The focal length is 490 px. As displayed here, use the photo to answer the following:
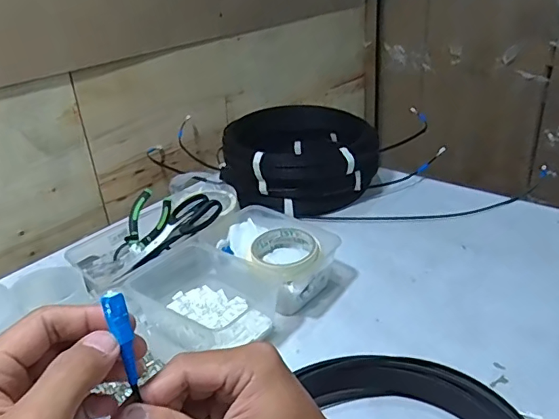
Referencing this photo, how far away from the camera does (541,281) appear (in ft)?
2.048

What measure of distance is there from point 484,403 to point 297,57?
3.436ft

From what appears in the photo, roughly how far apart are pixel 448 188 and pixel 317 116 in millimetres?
298

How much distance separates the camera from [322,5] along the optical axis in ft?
5.183

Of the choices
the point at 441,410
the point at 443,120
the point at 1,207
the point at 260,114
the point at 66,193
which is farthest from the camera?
the point at 443,120

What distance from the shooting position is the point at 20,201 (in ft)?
2.813

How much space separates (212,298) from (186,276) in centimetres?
6.5

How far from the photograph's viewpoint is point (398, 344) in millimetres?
577

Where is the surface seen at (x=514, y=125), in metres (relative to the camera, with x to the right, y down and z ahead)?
(0.629, -0.226, 1.318)

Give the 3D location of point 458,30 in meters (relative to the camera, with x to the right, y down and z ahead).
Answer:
(0.475, -0.475, 1.304)

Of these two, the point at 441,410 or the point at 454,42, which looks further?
the point at 454,42

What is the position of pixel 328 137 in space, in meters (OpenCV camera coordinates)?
(0.099, -0.147, 1.009)

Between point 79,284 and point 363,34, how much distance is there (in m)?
1.195

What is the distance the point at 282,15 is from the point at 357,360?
1.441m

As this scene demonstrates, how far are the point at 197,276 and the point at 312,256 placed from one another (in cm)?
17.9

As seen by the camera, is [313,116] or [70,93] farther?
[313,116]

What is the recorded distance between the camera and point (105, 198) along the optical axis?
99.8cm

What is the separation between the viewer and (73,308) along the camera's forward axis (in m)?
0.251

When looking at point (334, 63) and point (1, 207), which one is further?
point (334, 63)

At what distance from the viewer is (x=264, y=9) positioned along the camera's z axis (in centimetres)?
171.3

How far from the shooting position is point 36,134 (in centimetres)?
84.3

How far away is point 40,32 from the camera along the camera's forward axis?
779mm

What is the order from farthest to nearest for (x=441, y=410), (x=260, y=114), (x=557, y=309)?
(x=260, y=114) > (x=557, y=309) > (x=441, y=410)
